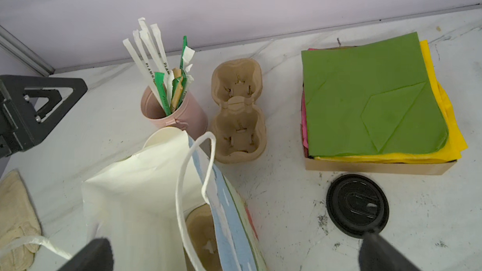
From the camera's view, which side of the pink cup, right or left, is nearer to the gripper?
right
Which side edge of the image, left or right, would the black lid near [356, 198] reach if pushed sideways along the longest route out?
left
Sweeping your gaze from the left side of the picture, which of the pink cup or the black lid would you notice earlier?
the pink cup
